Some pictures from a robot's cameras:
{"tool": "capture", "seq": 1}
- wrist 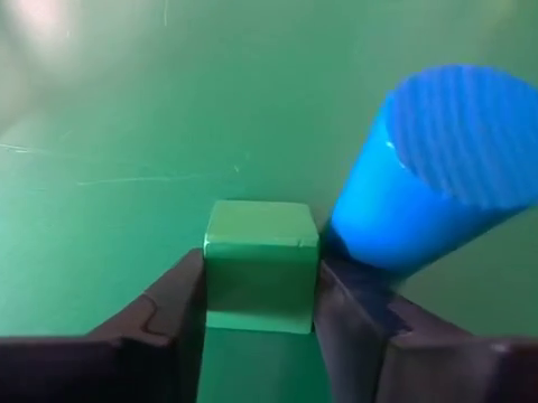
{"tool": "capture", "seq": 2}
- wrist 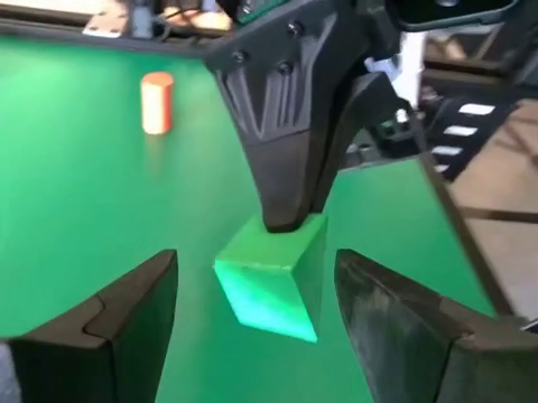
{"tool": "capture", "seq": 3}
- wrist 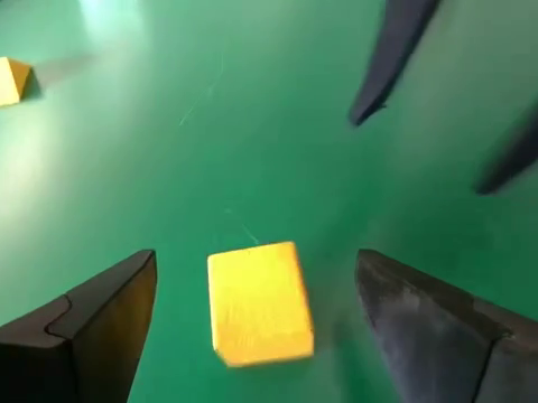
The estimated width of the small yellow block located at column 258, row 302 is 3 cm.
